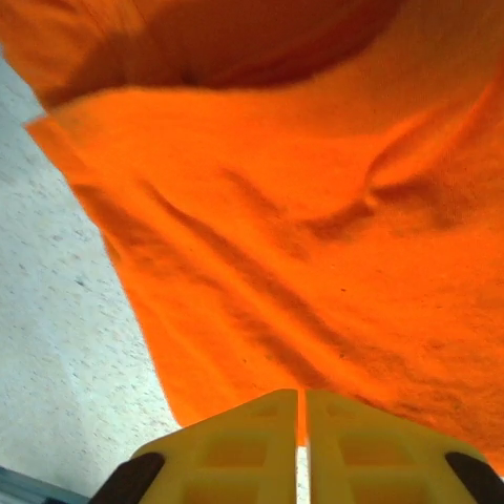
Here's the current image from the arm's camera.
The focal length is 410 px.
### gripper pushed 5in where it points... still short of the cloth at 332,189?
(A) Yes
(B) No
B

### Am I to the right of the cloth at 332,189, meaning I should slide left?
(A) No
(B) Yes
A

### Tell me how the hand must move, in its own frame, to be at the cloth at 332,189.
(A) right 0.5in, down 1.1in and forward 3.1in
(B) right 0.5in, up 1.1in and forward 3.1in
B

